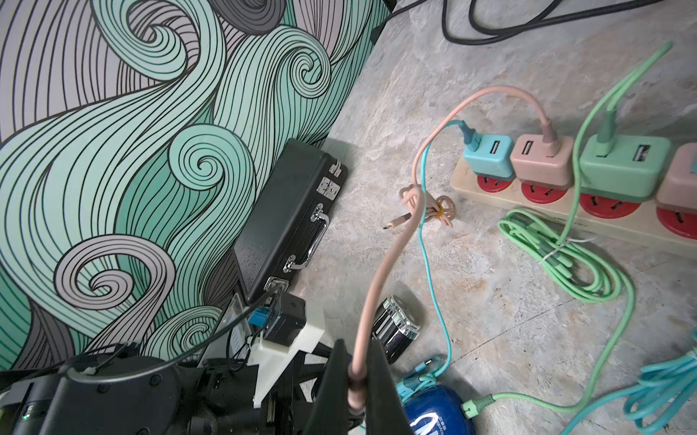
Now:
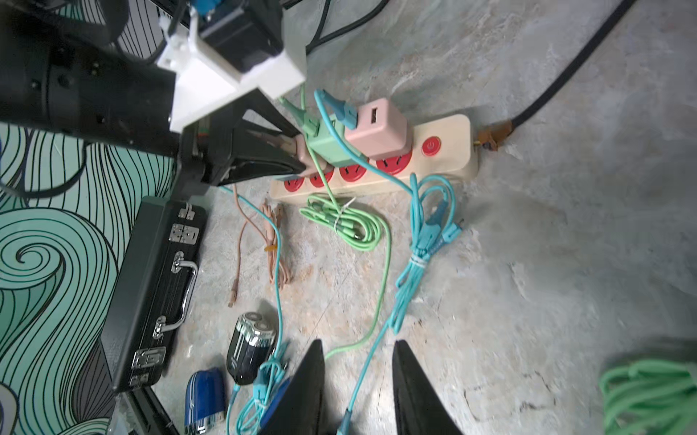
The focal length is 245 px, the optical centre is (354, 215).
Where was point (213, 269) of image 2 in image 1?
[346, 230]
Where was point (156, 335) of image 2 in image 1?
[286, 269]
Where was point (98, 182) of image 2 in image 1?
[261, 115]
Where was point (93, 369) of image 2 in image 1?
[222, 268]
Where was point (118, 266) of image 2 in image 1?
[257, 192]
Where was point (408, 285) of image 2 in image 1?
[678, 386]
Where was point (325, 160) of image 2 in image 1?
[583, 181]
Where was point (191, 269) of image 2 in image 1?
[324, 221]
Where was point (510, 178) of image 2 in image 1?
out of view
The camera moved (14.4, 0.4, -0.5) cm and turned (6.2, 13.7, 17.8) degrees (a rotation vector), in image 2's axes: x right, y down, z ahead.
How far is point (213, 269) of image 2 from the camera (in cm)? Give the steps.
In image 1: (346, 230)
Lens distortion: small
Corrected for the turn = (346, 230) rotated by (-6.2, -13.7, -17.8) degrees = (296, 269)
Parallax in x = 296 − 213 = 83 px
Pixels from centre = 296 − 354 = -58 px
Depth = (focal length × move right − pixels from centre × move ahead) ÷ parallax = (245 × 14.4 − (-58) × (-0.5)) ÷ 83 = (3528 − 29) ÷ 83 = 3499 ÷ 83 = 42.2 cm
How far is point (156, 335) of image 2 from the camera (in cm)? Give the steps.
In image 1: (286, 269)
Lens distortion: small, but non-square pixels can throw off triangulation
Depth ≈ 41.1 cm
